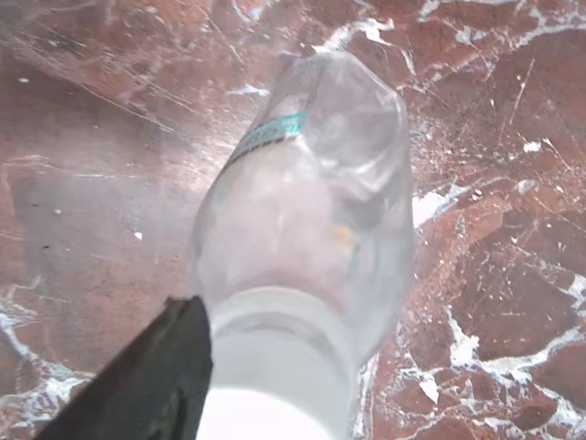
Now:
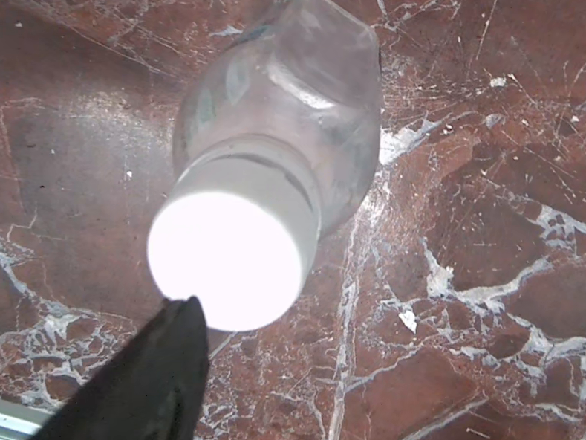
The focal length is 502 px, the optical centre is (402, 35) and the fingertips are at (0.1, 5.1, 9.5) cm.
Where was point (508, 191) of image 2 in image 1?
[539, 259]
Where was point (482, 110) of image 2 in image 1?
[514, 176]
